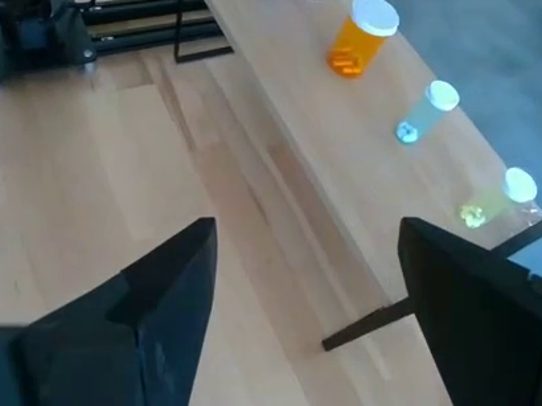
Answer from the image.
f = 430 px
> In a Cartesian frame with y pointing up over the image, would subtracting the y of the yellowish bottle at (492, 201) from the y of the orange bottle at (372, 24) give a positive or negative number?
A. positive
B. negative
A
> If I'm facing the camera, should I look to my left or right of the yellowish bottle at (492, 201) to find the orange bottle at (372, 24)?
A. right
B. left
A
> To make the yellowish bottle at (492, 201)'s bounding box enclose the orange bottle at (372, 24) as well, do you extend it on the left or right side?
A. left
B. right
A
> Scanning upward from the bottom edge of the image, which of the yellowish bottle at (492, 201) or the cap at (444, 99) do you hit last?
A. the cap
B. the yellowish bottle
A
> Trimming the picture strip by strip from its bottom, does the orange bottle at (372, 24) survive longer than the cap at (444, 99)?
A. no
B. yes
B
